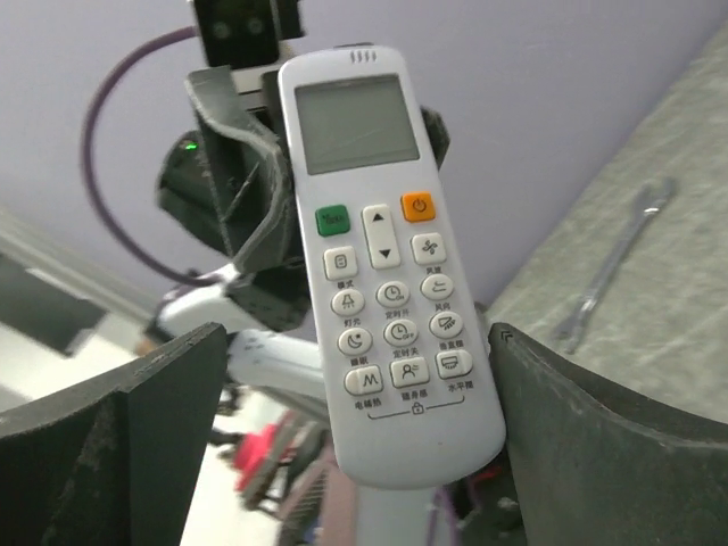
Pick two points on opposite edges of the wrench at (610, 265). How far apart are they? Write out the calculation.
True size: about 21.5 cm
Edge pixels: (561, 344), (666, 178)
Size in the image = sqrt((666 - 561)^2 + (344 - 178)^2) = 196 px
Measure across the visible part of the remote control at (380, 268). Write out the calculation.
True size: about 4.2 cm
Edge pixels: (308, 280), (459, 255)
Size in the image = sqrt((459 - 308)^2 + (280 - 255)^2) = 153 px
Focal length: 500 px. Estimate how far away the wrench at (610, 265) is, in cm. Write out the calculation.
Depth = focal length * true size / size in the image = 500 * 21.5 / 196 = 54.8 cm
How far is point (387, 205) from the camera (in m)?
0.142
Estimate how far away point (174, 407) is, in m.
0.110
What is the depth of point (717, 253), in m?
0.422
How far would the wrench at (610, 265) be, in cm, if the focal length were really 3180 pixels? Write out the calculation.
Depth = focal length * true size / size in the image = 3180 * 21.5 / 196 = 348.8 cm
